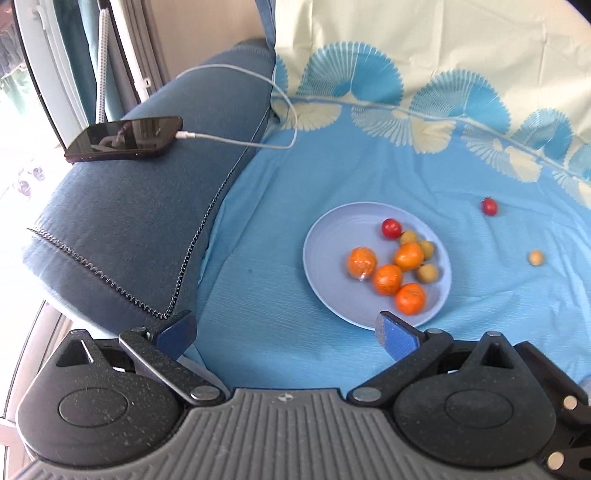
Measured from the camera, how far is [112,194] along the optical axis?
235 mm

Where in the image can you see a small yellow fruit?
[536, 257]

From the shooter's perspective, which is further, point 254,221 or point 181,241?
point 254,221

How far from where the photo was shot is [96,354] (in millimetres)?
70

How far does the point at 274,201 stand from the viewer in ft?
1.405

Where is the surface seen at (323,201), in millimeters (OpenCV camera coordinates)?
(54, -71, 421)

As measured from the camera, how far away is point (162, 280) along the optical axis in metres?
0.269

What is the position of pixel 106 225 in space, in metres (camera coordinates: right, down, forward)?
(-0.173, -0.020, 0.220)

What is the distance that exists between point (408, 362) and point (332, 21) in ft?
2.216

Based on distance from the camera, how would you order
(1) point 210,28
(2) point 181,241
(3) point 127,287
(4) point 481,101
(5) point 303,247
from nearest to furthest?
(3) point 127,287 < (2) point 181,241 < (5) point 303,247 < (4) point 481,101 < (1) point 210,28

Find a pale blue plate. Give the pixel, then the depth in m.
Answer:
[332,236], 0.365 m

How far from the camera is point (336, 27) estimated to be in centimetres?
47.1

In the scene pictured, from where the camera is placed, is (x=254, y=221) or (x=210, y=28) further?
(x=210, y=28)

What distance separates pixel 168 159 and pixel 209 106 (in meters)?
0.144

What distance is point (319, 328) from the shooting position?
0.296 meters

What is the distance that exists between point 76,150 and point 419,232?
47.9cm

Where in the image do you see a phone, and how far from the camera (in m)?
(124, 139), 0.267 m

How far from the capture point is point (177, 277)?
296 millimetres

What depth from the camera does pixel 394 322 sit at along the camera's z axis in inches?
4.52

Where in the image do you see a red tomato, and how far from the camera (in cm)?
(390, 228), 35.5 cm

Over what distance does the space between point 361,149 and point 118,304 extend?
19.08 inches
